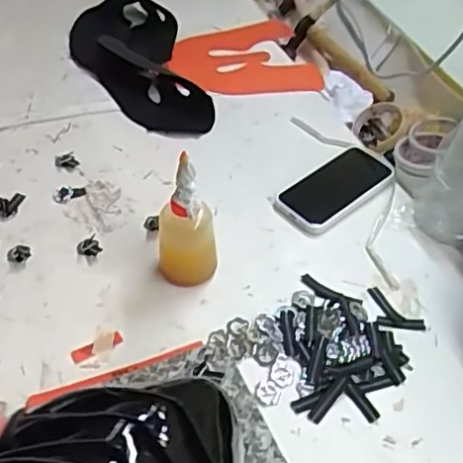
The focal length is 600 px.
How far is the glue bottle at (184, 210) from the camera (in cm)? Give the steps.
Edges: (184, 151), (188, 286)
Actual span ≈ 14.6 cm
Apparent span = √((188 - 184)² + (286 - 151)²) = 135 px
Distance from the camera = focal length · actual span / apparent span = 600 · 14.6 / 135 = 64.9 cm
